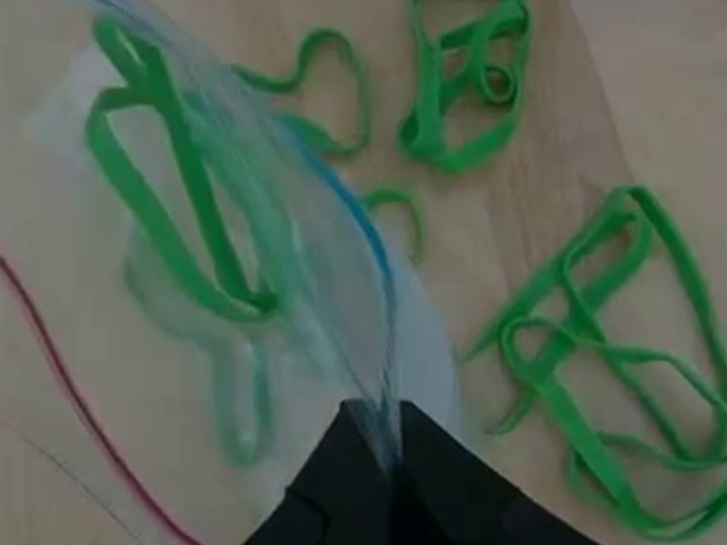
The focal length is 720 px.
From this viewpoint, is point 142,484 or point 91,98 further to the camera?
point 91,98

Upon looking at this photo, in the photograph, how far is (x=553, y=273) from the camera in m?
0.204

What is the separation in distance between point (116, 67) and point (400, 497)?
0.193 meters

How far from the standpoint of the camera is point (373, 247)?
0.685 feet

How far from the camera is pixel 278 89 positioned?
222mm

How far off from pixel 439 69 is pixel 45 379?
149mm

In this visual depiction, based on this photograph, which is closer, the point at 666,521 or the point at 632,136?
the point at 666,521

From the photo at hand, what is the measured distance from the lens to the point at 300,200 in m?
0.212

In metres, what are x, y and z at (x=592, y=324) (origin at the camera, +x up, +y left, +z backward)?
(-0.014, -0.062, -0.198)

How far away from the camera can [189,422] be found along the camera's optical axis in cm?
20.1

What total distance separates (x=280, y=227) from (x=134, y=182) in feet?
0.160

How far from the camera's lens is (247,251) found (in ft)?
0.684

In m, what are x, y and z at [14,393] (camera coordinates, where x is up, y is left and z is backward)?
(-0.036, 0.103, -0.205)

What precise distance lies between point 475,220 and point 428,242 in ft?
0.049

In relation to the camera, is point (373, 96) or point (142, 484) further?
point (373, 96)

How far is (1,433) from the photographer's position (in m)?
0.203

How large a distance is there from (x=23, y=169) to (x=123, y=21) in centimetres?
5.8

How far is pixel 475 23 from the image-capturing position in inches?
8.74

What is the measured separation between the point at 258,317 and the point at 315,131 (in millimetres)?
59

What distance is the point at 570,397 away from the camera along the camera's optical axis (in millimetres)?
196

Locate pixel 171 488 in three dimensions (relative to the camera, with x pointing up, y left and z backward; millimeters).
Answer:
(-61, 54, -197)
